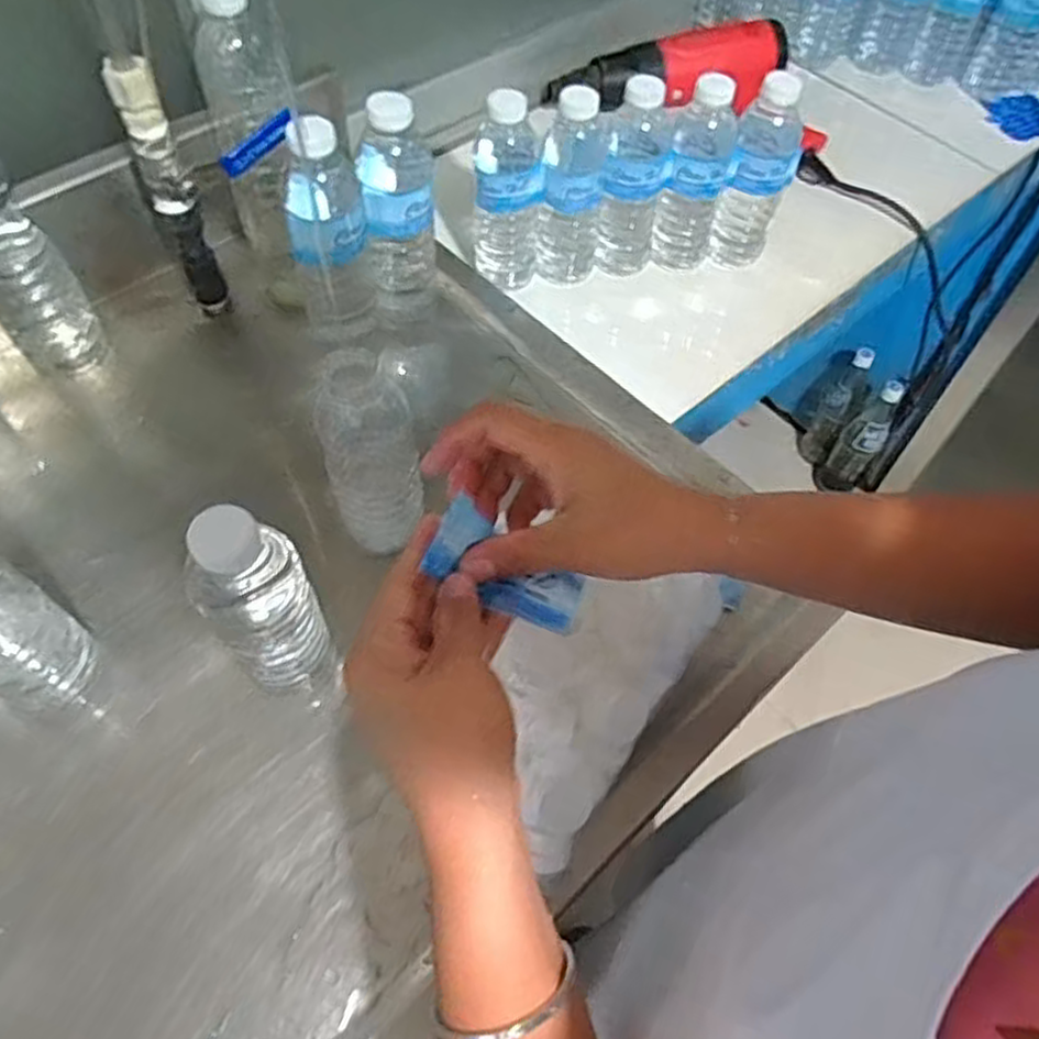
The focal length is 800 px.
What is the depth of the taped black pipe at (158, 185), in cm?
57.9
